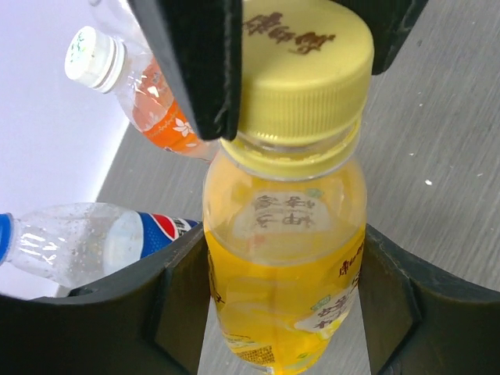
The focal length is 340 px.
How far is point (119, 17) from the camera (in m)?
0.247
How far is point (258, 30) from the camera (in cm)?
6.2
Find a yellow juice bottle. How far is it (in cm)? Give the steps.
Pixel: (283, 258)
Endpoints: (204, 183), (366, 190)
Span in pixels = √((366 - 204)² + (190 - 183)²) = 162 px
Physical span ≈ 4.7 cm
Depth = focal length × physical span / span in pixels = 340 × 4.7 / 162 = 9.9 cm
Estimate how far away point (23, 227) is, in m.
0.202
